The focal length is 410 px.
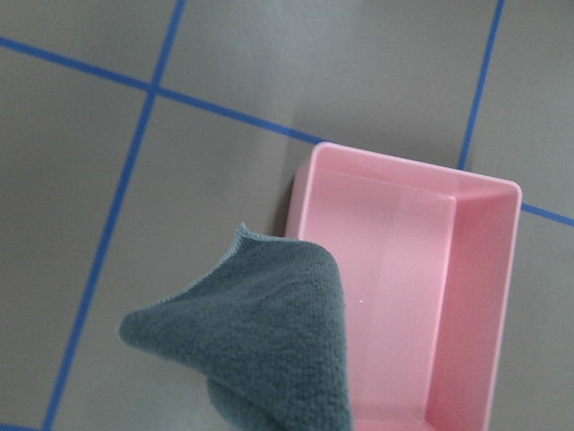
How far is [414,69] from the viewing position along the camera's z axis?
1.792ft

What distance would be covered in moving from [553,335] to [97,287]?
0.612 m

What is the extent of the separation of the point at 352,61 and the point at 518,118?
0.256 m

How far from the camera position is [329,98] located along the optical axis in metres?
0.520

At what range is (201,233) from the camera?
483mm

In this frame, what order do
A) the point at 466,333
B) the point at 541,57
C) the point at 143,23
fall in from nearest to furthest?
the point at 143,23 → the point at 466,333 → the point at 541,57

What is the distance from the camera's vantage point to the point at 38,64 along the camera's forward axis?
1.468 ft

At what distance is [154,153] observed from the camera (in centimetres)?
47.3

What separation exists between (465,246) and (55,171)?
501 mm

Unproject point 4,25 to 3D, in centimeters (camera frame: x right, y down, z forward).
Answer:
(-30.4, -20.2, 44.1)

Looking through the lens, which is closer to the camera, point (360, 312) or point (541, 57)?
point (360, 312)

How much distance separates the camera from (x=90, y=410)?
45.4cm

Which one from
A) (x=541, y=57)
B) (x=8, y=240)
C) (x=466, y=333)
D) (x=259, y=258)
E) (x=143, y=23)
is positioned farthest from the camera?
(x=541, y=57)

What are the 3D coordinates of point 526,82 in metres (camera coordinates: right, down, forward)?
(0.337, -0.187, 0.585)

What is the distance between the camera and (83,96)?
457 mm

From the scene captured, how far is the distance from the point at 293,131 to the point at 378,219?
0.507ft

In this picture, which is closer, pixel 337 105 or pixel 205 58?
pixel 205 58

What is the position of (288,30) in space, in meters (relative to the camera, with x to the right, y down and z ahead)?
(0.000, -0.225, 0.509)

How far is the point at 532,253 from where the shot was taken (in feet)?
1.916

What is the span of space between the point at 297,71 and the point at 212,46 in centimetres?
10.6

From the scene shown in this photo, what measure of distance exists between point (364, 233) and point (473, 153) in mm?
192

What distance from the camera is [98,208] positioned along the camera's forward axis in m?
0.459

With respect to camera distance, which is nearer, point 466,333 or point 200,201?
point 200,201
